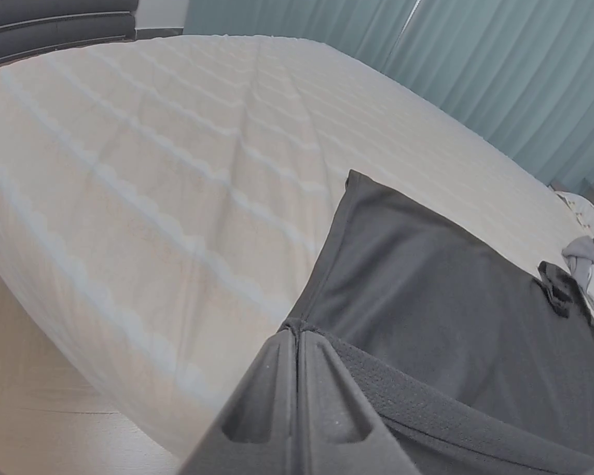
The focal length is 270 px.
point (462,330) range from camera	0.247 m.
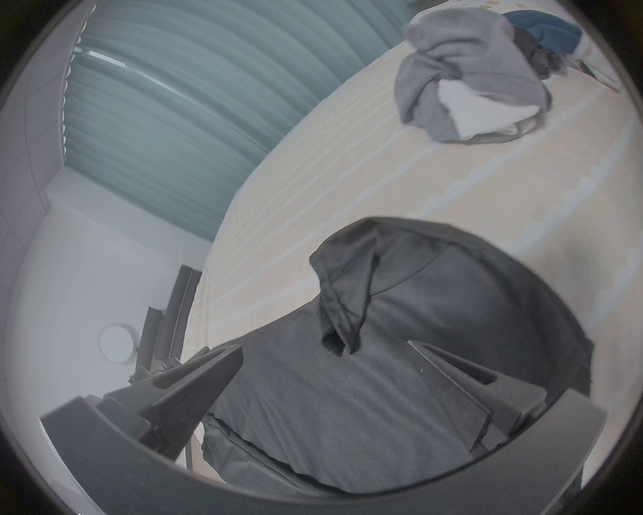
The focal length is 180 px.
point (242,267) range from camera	0.443 m.
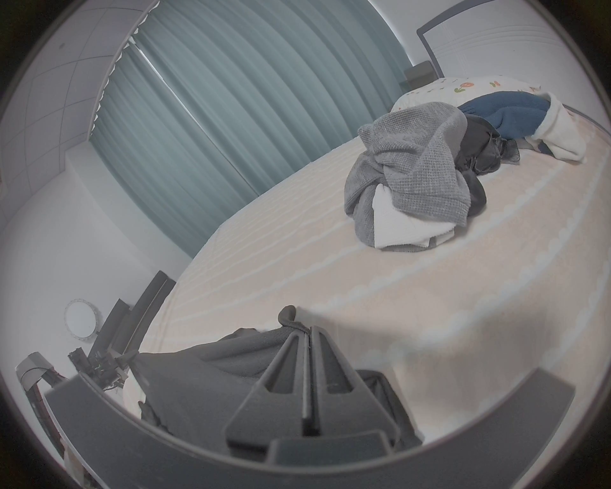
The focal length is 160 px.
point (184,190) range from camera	1.560 m.
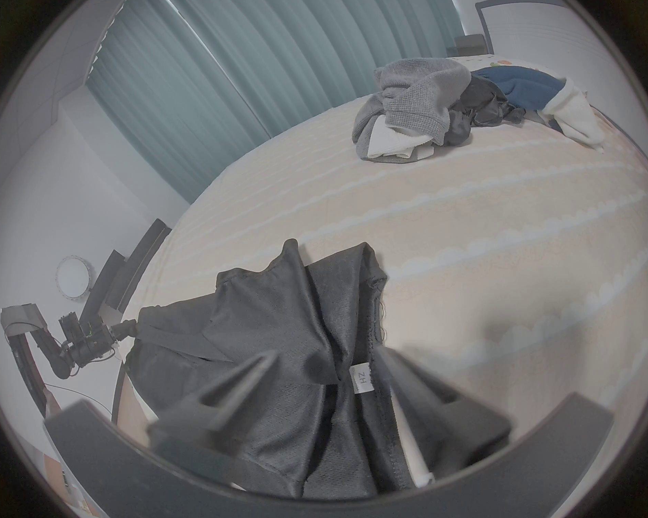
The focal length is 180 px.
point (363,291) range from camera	0.141 m.
